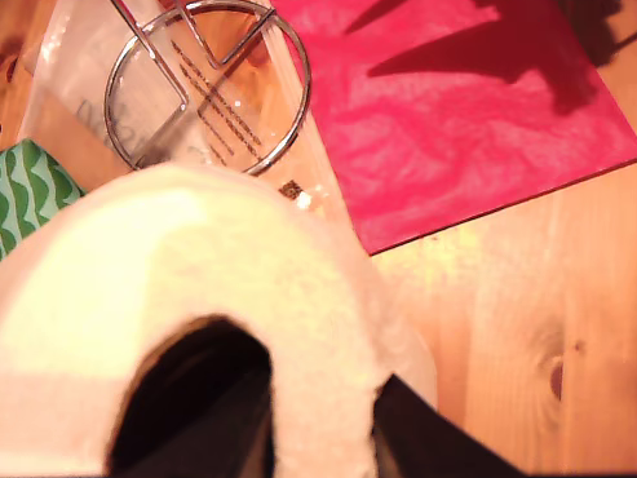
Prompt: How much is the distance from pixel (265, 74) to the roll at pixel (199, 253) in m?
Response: 0.289 meters

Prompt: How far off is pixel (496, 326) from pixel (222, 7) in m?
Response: 0.272 meters

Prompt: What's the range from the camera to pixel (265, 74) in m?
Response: 0.375 meters

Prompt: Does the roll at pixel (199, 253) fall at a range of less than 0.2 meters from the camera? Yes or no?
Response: yes

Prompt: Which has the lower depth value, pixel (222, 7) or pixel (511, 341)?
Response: pixel (511, 341)

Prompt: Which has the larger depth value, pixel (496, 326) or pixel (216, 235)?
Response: pixel (496, 326)

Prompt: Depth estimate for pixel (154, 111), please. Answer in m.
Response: 0.380 meters

